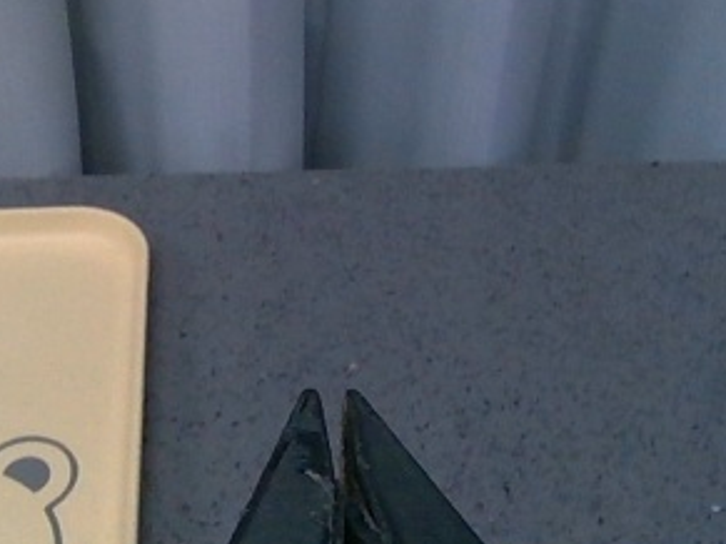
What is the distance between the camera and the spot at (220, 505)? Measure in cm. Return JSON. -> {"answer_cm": 32.5}
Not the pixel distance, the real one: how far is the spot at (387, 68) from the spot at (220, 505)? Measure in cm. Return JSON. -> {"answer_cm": 24.9}
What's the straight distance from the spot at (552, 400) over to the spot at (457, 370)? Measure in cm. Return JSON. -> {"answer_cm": 3.5}
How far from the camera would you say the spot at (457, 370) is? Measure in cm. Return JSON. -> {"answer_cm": 38.3}
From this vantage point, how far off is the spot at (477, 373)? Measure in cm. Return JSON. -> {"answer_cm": 38.2}
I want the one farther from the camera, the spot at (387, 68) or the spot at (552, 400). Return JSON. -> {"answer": "spot at (387, 68)"}
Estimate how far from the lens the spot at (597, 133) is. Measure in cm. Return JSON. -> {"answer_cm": 53.0}
